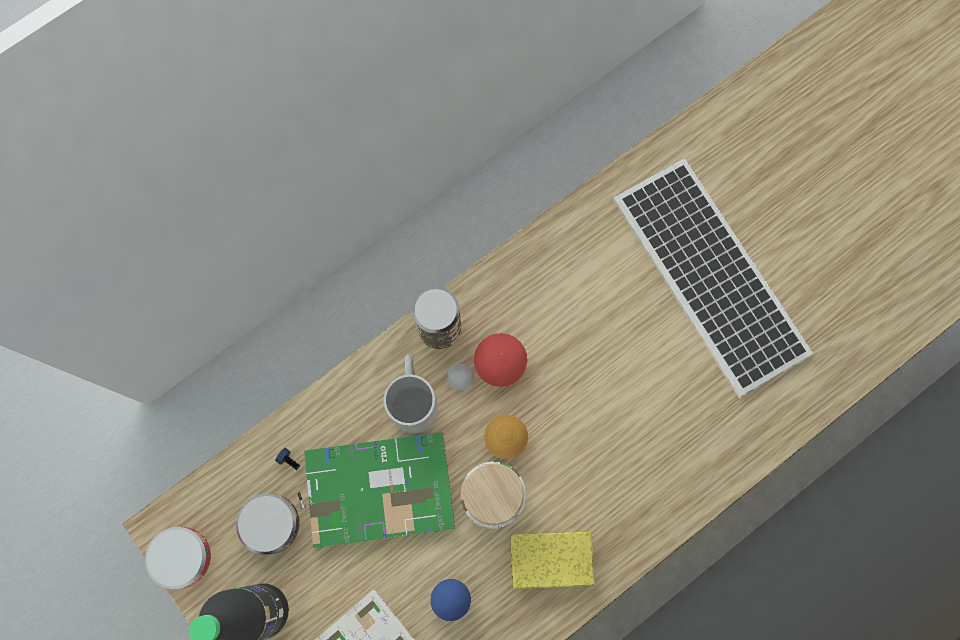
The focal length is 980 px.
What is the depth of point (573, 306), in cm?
147.9
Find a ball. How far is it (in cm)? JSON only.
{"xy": [460, 377], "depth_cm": 141.6}
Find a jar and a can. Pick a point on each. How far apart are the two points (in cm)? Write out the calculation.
Jar: pixel (493, 495), depth ≈ 131.4 cm
Can: pixel (267, 524), depth ≈ 137.4 cm
Difference in the image plane ≈ 32.2 cm
Depth difference = 137.4 - 131.4 = 6.0 cm
Straight-line distance = √(difference in the image plane² + depth difference²) = √(32.2² + 6.0²) = 32.8 cm
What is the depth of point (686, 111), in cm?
154.9
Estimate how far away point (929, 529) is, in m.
1.250
